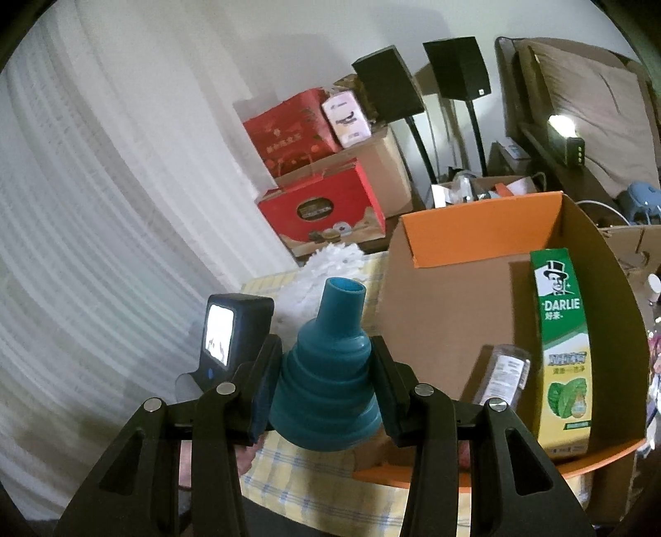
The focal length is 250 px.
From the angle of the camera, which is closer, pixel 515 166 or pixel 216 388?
pixel 216 388

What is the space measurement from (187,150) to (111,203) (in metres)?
0.208

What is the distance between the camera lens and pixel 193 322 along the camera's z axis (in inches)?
23.27

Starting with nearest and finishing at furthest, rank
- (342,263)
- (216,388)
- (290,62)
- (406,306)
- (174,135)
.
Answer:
(216,388) < (406,306) < (342,263) < (174,135) < (290,62)

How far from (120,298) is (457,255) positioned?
0.661 m

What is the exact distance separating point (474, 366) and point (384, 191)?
60.9 cm

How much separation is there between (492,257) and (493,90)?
2.865ft

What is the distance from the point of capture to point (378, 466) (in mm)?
177

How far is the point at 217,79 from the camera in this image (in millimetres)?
552

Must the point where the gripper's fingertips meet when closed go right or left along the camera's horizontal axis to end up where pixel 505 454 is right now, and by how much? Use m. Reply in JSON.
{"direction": "right", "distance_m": 0.048}

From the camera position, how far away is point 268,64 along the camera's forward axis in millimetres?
769

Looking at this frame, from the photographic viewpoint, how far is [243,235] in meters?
0.612

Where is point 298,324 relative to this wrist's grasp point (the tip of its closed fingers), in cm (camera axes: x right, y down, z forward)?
(-3.5, 3.0, 20.6)

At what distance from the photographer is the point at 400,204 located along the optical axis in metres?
0.752

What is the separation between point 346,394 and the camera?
3.74 inches

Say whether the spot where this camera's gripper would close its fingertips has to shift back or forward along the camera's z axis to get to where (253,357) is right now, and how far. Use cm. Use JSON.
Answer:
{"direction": "forward", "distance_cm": 4.5}

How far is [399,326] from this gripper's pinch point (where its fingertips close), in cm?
16.1

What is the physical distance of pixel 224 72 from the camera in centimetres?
62.7

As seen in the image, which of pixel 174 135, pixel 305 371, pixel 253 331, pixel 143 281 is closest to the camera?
pixel 305 371

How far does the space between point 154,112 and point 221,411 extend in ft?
1.962

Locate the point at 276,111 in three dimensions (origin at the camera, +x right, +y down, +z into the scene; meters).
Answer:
(-0.134, -0.457, 0.601)

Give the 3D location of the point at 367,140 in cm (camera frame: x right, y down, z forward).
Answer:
(12.6, -38.5, 65.2)

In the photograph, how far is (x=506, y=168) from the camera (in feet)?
2.386

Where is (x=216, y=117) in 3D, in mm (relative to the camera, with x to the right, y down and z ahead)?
(-314, -460, 595)

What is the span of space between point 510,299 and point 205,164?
0.638m

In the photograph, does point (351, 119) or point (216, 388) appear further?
point (351, 119)

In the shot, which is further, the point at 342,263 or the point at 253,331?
the point at 342,263
